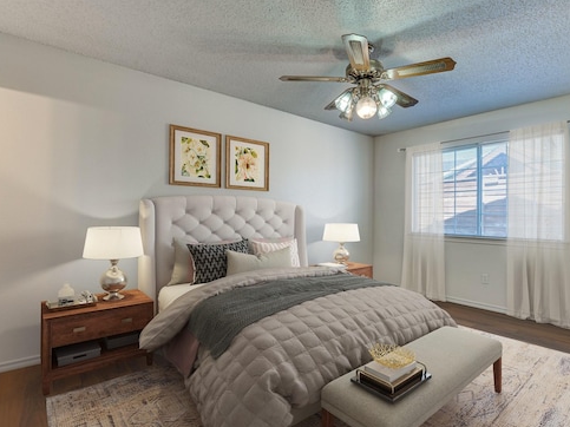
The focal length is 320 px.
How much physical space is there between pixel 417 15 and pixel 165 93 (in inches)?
93.2

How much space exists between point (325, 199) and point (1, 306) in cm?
347

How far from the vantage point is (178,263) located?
301 cm

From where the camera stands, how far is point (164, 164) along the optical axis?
328 centimetres

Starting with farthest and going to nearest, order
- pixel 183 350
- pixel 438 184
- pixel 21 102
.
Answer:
pixel 438 184, pixel 21 102, pixel 183 350

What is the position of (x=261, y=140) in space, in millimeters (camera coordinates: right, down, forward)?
(-269, -880, 3947)

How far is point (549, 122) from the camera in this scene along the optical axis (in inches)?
133

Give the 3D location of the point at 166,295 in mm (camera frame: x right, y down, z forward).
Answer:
(-966, 681, 2780)

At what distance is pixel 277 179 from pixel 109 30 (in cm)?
223

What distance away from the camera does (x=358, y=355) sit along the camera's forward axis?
5.79ft

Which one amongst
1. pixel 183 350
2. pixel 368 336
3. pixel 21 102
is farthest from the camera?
pixel 21 102

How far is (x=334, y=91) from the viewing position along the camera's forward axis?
3.41 m

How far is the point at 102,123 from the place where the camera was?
9.70 feet

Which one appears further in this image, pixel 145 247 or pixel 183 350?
pixel 145 247

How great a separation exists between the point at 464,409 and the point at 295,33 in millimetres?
2757

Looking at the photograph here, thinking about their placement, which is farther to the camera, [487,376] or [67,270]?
[67,270]

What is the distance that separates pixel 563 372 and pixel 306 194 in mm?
3141

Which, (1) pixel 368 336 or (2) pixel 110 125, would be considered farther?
(2) pixel 110 125

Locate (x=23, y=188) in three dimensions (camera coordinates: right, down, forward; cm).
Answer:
(-198, -19, 264)

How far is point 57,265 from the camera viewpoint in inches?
109

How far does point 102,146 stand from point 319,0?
2.18m

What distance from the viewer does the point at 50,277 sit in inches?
108

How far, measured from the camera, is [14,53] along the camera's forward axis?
2625mm
